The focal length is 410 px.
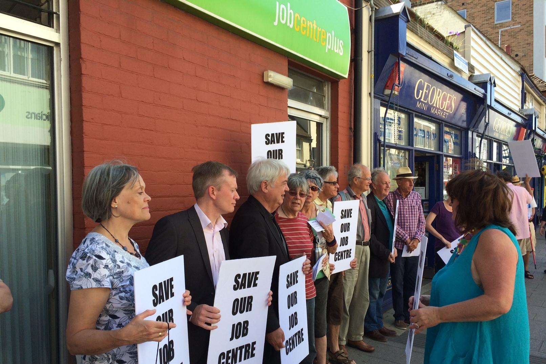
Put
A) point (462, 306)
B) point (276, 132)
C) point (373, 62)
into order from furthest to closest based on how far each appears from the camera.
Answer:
point (373, 62)
point (276, 132)
point (462, 306)

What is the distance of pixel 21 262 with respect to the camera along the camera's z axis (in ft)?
8.23

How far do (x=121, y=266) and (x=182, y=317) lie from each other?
43cm

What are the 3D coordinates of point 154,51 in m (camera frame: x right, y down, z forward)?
(-0.91, -1.00, 3.13)

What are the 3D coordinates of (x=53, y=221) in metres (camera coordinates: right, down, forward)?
(-1.43, 0.25, 2.66)

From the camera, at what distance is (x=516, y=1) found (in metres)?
25.5

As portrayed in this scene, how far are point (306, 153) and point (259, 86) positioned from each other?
4.45ft

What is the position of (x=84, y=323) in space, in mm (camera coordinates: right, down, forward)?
(-821, 617, 1774)

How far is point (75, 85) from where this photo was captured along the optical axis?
265 cm

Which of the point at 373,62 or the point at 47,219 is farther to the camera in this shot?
the point at 373,62

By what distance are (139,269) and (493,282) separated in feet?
5.61

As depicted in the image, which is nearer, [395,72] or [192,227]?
[192,227]

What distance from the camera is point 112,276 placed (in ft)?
6.07

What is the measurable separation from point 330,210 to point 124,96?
217 cm

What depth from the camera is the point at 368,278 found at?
486 centimetres

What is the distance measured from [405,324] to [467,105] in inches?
271

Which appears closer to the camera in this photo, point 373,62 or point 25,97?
point 25,97

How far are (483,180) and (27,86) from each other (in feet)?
8.96

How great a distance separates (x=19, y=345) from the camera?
8.16 ft

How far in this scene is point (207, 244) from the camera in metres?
2.61

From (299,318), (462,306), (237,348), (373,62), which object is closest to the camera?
(462,306)

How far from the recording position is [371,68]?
609 cm

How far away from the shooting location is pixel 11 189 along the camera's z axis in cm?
245
